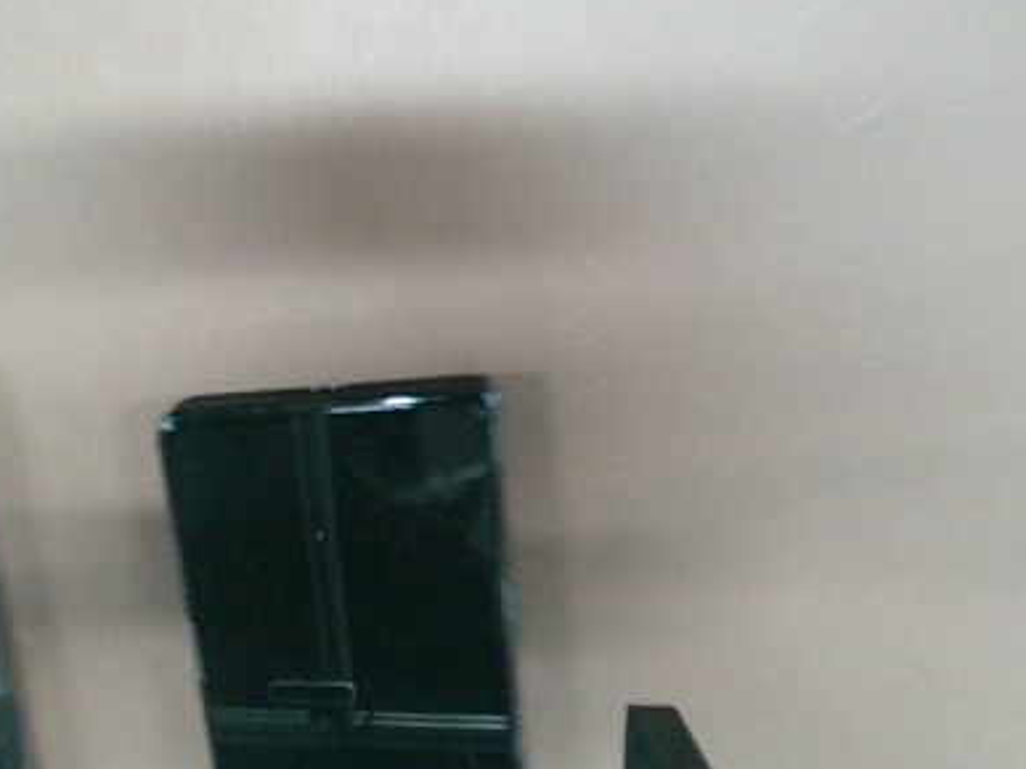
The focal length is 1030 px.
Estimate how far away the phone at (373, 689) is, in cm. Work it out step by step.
True size ≈ 7.2 cm
Endpoints: (205, 703), (512, 679)
Apparent size = √((512 − 205)² + (703 − 679)²) = 308 px
Depth = focal length × true size / apparent size = 1030 × 7.2 / 308 = 24.1 cm
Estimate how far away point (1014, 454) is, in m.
0.219
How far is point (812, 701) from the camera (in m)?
0.237
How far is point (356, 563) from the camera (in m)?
0.227
